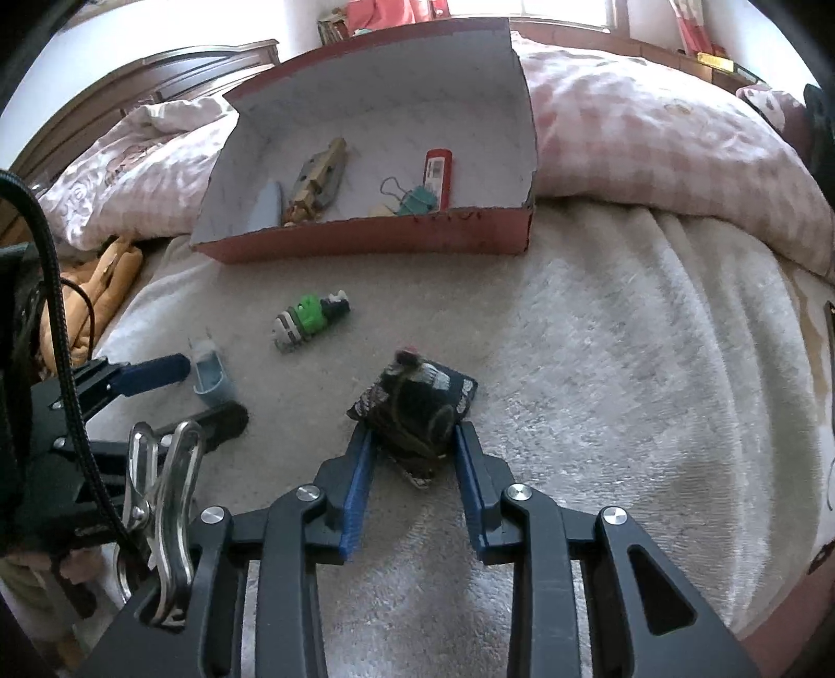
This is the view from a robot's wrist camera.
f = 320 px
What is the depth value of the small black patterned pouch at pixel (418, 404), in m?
The small black patterned pouch at pixel (418, 404) appears at a camera distance of 0.106 metres.

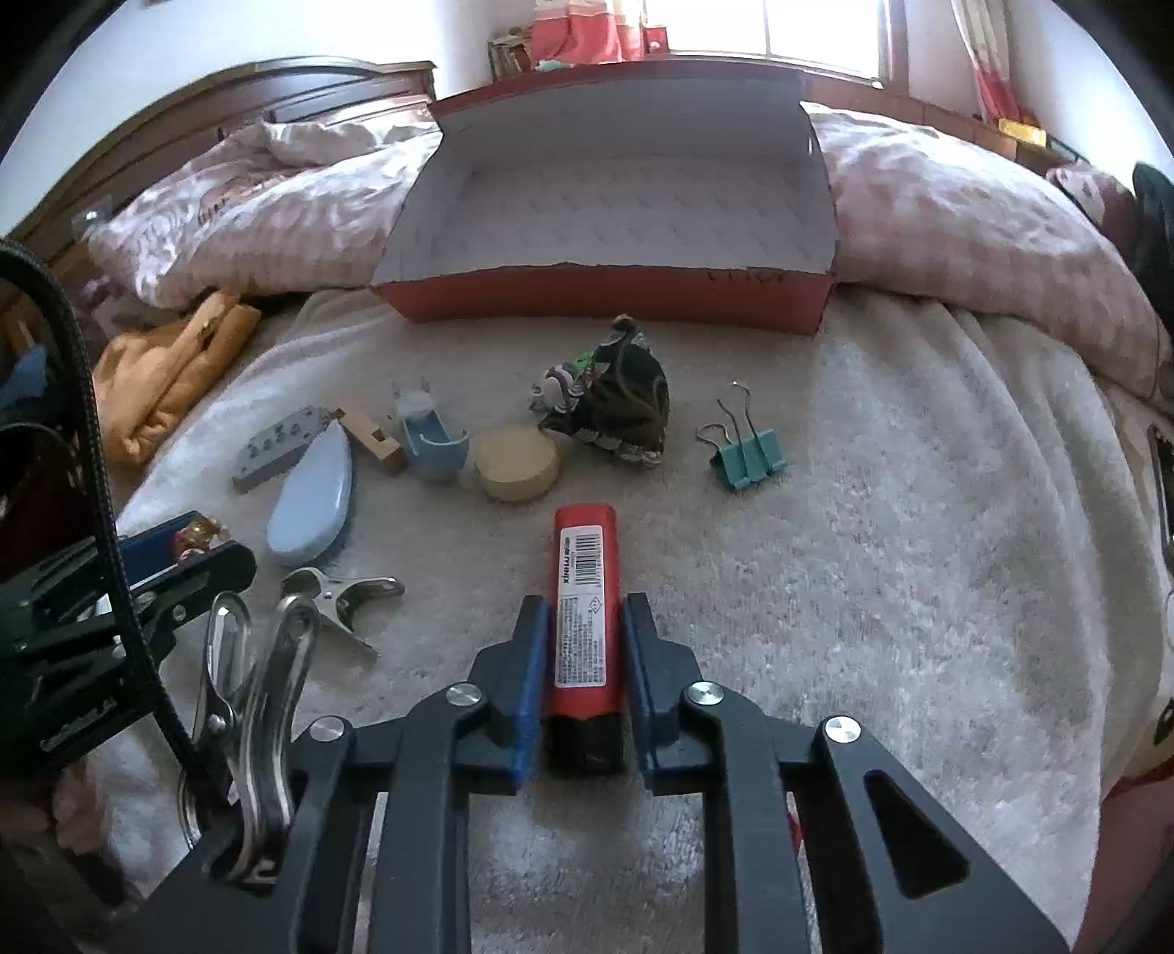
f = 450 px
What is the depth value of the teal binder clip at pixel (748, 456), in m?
The teal binder clip at pixel (748, 456) appears at a camera distance of 0.154 metres.

